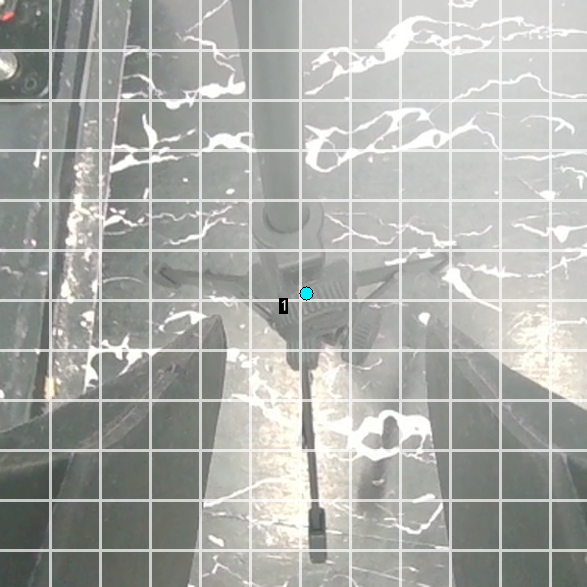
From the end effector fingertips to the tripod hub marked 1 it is 11 millimeters.
